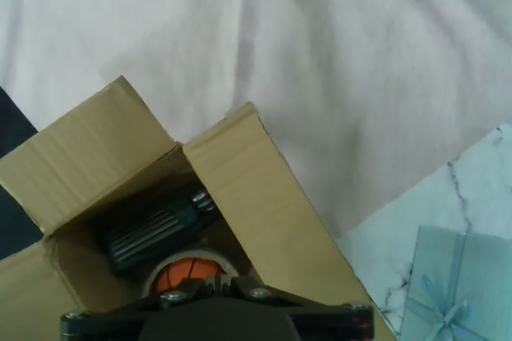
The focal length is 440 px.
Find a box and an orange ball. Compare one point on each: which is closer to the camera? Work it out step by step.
Box: pixel (104, 154), depth: about 28.5 cm
Orange ball: pixel (195, 268), depth: about 37.4 cm
Compare the depths: 28.5 < 37.4
Closer: box
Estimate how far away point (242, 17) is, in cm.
44.6
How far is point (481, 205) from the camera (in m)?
0.435
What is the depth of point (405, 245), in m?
0.432
